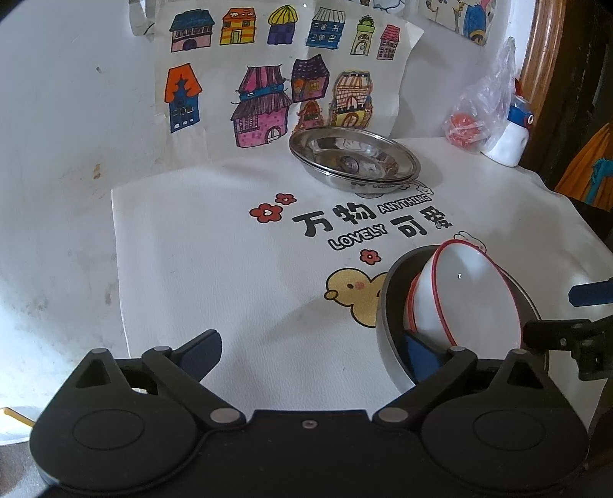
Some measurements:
Which sits closer to the camera, pixel x=445, y=272 or pixel x=99, y=92, in this frame? Answer: Pixel x=445, y=272.
Which sits closer to the camera, pixel x=335, y=133 or pixel x=313, y=221, in this frame? Answer: Pixel x=313, y=221.
Which sits closer to the camera, pixel x=148, y=133 or pixel x=355, y=139, in this frame? Answer: Pixel x=148, y=133.
Checking: how far is pixel x=247, y=289 from my camera right now? Answer: 20.9 centimetres.
Tell me the distance between pixel x=355, y=139 and pixel x=313, y=221. Answer: 18.3 centimetres.
how far apart pixel x=148, y=133 and pixel x=99, y=92 Answer: 8.3 centimetres.
